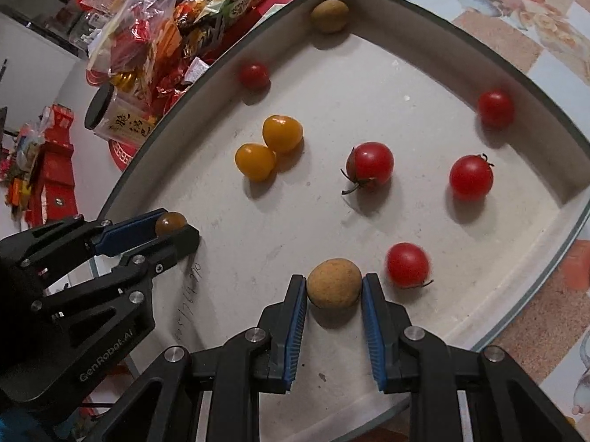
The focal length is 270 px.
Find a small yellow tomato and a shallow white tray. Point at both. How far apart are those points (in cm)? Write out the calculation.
Small yellow tomato: pixel (255, 160), depth ≈ 13.6 cm
Shallow white tray: pixel (403, 79), depth ≈ 14.3 cm
Gap in the image plane ≈ 9.9 cm
Depth gap = 14.3 − 13.6 = 0.7 cm
Total distance = √(gap in the image plane² + depth gap²) = √(9.9² + 0.7²) = 9.9 cm
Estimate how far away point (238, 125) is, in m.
0.17
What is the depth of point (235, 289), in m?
0.14
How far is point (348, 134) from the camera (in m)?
0.14
